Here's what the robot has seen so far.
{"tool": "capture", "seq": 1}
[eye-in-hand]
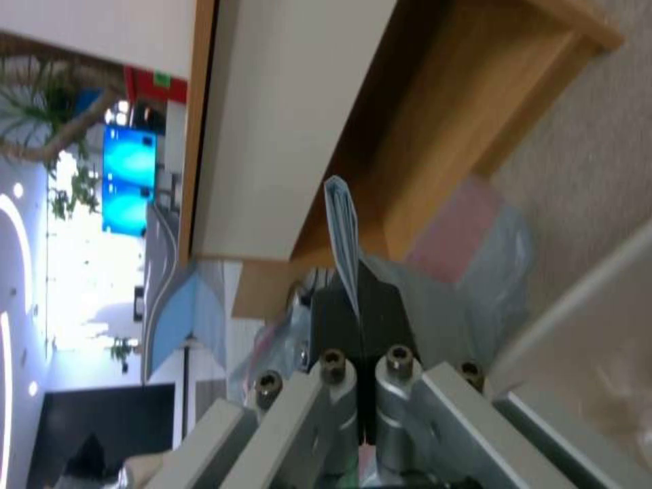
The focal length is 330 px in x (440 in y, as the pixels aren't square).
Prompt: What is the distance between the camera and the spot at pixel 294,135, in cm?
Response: 39.3 cm

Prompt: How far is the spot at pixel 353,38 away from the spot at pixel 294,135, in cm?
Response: 10.8 cm

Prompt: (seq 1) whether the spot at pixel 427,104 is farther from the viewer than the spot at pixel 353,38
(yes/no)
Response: yes

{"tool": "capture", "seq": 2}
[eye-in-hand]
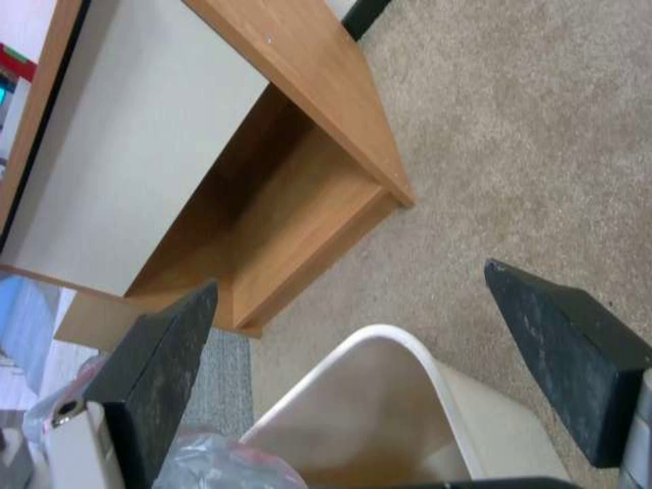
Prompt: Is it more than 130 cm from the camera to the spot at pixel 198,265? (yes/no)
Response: no

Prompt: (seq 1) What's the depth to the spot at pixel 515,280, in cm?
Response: 46.5 cm

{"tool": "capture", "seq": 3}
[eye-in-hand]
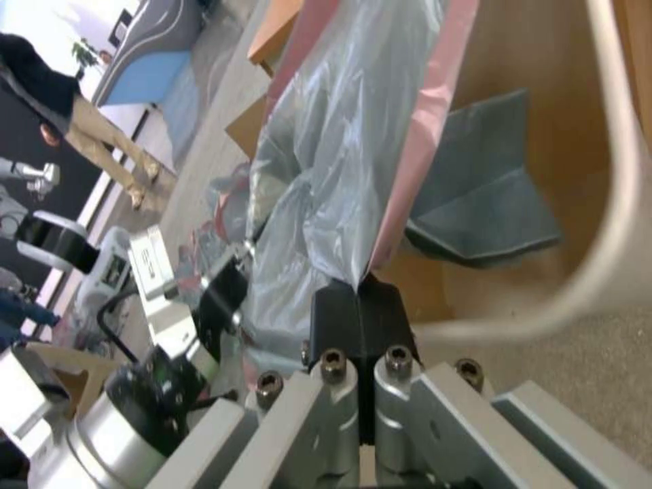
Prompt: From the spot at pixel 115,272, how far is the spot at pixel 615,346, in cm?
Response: 271.6 cm

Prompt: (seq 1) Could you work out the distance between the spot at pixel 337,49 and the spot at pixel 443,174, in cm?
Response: 27.1 cm

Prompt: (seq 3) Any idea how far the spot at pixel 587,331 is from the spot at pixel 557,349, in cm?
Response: 4.1 cm

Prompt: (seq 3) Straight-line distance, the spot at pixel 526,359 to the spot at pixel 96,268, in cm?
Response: 271.4 cm

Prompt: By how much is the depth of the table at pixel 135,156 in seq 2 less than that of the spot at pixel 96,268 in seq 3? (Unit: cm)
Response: 198.8 cm

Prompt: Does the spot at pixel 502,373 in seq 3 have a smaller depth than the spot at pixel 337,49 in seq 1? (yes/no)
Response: no

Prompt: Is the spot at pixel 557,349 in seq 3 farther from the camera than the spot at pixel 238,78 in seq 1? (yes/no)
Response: yes

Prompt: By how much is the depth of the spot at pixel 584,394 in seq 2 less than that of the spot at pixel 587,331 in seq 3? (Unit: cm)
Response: 37.9 cm

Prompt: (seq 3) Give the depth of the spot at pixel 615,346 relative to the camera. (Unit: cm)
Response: 43.2 cm

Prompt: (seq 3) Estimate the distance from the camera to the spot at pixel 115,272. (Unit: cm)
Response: 237.0 cm

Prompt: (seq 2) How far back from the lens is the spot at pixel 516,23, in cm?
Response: 50.8 cm

